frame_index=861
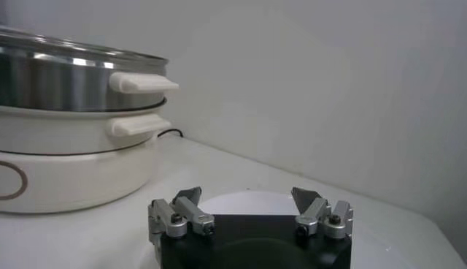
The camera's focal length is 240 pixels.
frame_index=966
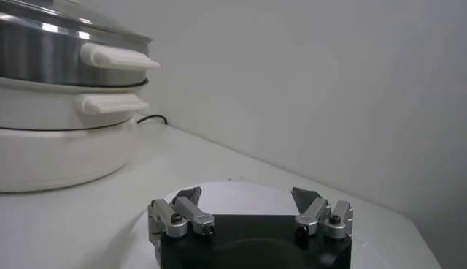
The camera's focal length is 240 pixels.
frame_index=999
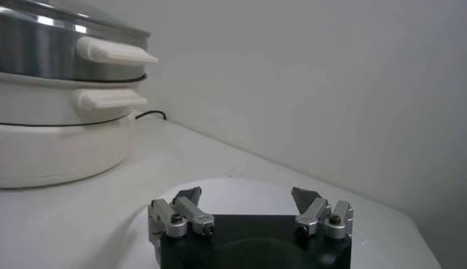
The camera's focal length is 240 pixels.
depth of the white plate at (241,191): 38.9 centimetres.
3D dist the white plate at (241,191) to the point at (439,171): 40.0 centimetres.
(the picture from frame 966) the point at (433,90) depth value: 45.0 centimetres.
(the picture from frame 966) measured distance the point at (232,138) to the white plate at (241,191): 24.6 centimetres.
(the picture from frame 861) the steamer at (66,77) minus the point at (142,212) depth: -8.9 centimetres.
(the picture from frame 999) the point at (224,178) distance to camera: 39.6 centimetres.
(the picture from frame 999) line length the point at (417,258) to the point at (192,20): 66.3 centimetres.
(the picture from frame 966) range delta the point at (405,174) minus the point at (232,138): -13.0 centimetres.
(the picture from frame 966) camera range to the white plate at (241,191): 39.5 centimetres.
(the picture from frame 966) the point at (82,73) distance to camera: 28.2 centimetres.
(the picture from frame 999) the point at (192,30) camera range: 61.3 centimetres.
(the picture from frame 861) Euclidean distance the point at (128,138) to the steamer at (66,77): 11.0 centimetres.
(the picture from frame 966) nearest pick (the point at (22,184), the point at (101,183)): The point at (22,184).
